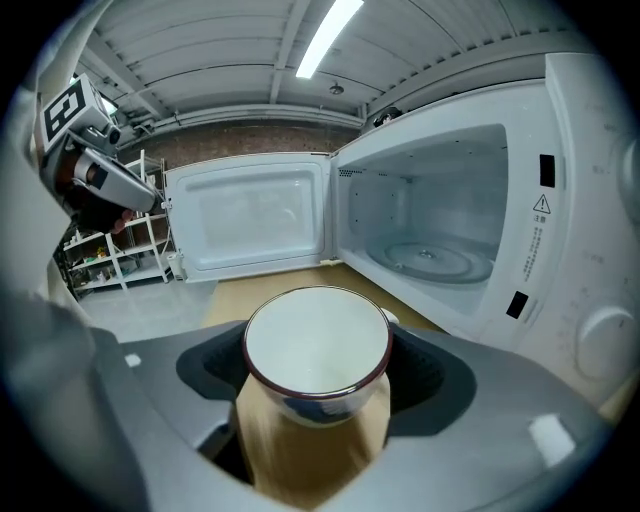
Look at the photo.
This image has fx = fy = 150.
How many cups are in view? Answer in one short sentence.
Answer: There is one cup.
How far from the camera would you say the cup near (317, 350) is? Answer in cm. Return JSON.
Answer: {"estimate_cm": 6.0}
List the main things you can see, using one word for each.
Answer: Cup, microwave, gripper, shelves, ceiling, light, floor
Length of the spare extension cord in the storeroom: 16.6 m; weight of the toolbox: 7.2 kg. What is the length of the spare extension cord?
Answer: 16.6 m
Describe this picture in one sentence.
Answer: A gripper holds a white cup with a dark rim in front of an open, empty white microwave, with another gripper device at the left and shelves in the background.
